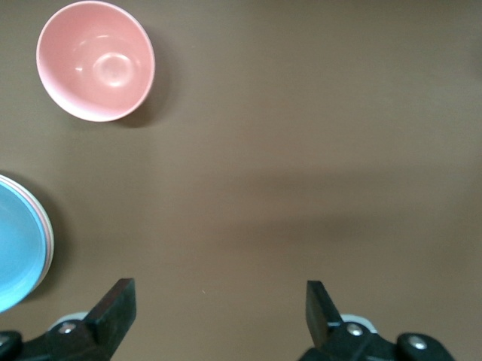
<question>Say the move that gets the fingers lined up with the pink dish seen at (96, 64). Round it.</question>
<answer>I'd say 18 centimeters to the left and 19 centimeters up.</answer>
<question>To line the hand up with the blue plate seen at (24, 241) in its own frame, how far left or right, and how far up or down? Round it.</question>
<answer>The sideways and vertical offset from the gripper's axis to the blue plate seen at (24, 241) is 30 centimeters to the left and 5 centimeters down.</answer>
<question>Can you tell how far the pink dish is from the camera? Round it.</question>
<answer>Depth: 38 centimeters.</answer>
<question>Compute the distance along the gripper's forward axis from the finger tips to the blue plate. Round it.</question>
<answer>It's 25 centimeters.</answer>
